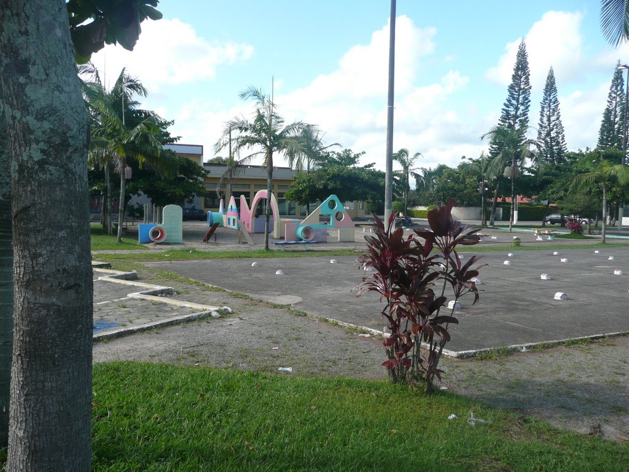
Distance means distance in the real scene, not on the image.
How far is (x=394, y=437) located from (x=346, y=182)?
134 ft

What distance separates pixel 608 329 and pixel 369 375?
4368 mm

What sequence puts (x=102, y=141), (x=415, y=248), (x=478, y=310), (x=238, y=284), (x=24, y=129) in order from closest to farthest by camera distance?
(x=24, y=129) → (x=415, y=248) → (x=478, y=310) → (x=238, y=284) → (x=102, y=141)

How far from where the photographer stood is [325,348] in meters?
6.36

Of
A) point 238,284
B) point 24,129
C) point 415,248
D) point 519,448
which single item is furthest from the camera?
point 238,284

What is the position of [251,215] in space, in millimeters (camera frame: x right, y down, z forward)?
(-3615, -1181, 31047)

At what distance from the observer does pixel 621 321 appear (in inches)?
327

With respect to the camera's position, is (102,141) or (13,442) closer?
(13,442)

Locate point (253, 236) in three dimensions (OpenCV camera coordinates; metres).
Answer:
(-3.22, 0.05, 28.75)

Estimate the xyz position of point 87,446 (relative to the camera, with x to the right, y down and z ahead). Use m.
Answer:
(-1.01, 0.94, 2.41)

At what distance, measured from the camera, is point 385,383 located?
16.1ft

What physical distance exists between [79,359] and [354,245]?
22.9 meters

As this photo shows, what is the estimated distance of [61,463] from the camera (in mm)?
2311

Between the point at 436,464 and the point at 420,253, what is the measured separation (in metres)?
1.73

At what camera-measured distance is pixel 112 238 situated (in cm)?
2473

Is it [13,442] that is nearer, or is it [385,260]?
[13,442]

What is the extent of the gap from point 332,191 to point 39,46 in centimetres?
4123

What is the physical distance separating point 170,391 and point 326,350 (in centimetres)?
232

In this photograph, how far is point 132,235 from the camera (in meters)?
28.6

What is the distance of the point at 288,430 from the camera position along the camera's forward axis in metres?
3.69

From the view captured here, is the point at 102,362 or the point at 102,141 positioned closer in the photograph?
the point at 102,362

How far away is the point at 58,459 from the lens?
231cm

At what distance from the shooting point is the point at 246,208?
31.9 meters
